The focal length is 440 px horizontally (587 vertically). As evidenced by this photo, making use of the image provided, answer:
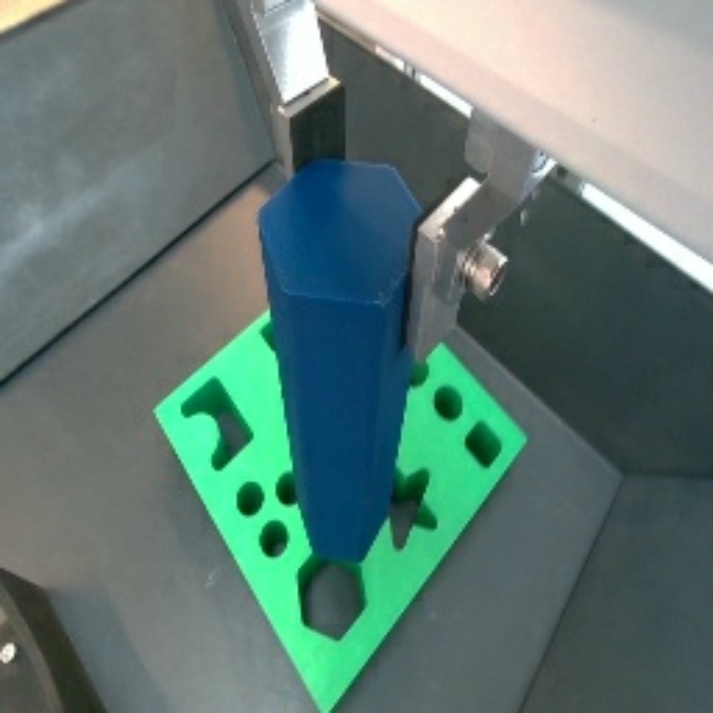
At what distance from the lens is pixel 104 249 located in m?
0.48

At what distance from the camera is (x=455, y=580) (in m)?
0.37

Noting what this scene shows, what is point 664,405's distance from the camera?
0.36 m

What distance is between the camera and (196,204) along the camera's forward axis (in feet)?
1.77

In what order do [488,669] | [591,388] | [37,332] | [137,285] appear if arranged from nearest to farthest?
[488,669]
[591,388]
[37,332]
[137,285]

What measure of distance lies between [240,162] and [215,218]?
0.232 feet

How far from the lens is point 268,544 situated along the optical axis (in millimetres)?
356

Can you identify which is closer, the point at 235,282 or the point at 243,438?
the point at 243,438

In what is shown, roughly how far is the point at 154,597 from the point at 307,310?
1.077ft

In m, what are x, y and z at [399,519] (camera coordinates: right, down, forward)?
(0.046, 0.109, 0.387)

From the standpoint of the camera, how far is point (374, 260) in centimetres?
11.8

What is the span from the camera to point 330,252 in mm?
120

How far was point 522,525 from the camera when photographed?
39.2cm

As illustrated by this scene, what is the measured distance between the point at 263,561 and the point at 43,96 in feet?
1.41

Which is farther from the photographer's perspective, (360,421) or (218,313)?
(218,313)

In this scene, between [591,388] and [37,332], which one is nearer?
[591,388]

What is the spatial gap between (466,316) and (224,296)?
0.886 feet

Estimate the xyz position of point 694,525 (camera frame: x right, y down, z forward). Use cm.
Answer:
(27.4, 10.0, 34.0)

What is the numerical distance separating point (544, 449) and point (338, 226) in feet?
1.21

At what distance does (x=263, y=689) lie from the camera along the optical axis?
334mm

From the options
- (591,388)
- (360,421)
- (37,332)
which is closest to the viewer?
(360,421)

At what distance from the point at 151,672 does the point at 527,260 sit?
0.41 metres

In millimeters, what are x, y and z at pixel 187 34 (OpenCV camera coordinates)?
(-195, -293, 523)
